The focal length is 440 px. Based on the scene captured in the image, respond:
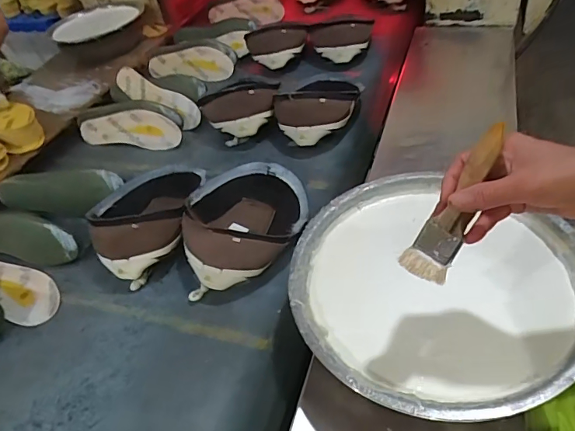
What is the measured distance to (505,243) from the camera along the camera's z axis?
1.750 ft

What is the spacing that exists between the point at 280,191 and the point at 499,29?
65.3 centimetres

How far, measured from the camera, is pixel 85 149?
101.3cm

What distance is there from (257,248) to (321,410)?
22.5 cm

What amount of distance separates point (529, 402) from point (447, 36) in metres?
0.84

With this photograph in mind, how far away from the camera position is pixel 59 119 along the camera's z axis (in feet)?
3.46

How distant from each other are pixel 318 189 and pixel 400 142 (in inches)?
11.21

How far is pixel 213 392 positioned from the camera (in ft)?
1.85

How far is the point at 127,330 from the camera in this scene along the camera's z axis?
64.9cm

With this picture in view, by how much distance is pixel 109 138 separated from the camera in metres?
1.02

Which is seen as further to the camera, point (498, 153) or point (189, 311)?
point (189, 311)

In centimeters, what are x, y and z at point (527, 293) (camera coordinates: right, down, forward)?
(26.7, 8.7, 48.4)

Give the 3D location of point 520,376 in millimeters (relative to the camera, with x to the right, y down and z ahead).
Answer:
(226, 156, 423)

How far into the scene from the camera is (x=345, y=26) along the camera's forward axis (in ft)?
3.09

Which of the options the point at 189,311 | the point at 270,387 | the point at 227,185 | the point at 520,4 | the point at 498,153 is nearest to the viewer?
the point at 498,153

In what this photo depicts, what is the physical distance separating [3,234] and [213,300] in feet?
1.30

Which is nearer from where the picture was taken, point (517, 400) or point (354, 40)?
point (517, 400)

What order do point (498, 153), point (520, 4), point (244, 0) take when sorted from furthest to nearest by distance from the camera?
point (244, 0) > point (520, 4) > point (498, 153)

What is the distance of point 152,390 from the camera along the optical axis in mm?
579

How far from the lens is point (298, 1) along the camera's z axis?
1273 millimetres

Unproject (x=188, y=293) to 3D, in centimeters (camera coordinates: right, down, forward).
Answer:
(-14.9, 11.7, 67.3)

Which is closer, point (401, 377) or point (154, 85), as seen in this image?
point (401, 377)

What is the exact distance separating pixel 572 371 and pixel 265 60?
3.000ft
